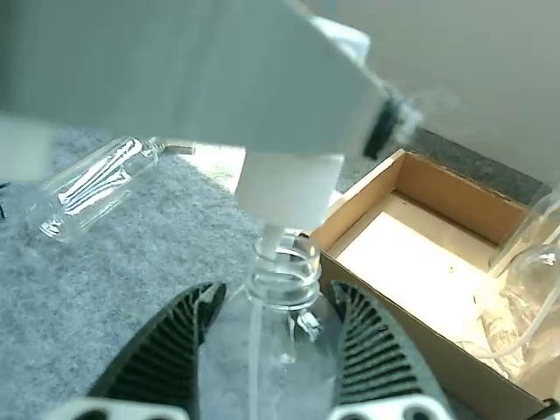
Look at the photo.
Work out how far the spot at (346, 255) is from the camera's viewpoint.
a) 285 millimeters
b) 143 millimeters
a

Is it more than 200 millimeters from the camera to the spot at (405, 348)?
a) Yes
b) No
b

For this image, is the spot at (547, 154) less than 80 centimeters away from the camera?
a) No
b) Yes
b

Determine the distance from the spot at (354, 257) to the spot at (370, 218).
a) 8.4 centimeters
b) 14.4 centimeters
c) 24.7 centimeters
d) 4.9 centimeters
d

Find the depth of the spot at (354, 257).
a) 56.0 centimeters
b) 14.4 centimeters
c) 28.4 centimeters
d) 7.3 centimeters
c

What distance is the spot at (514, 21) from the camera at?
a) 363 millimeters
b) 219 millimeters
a

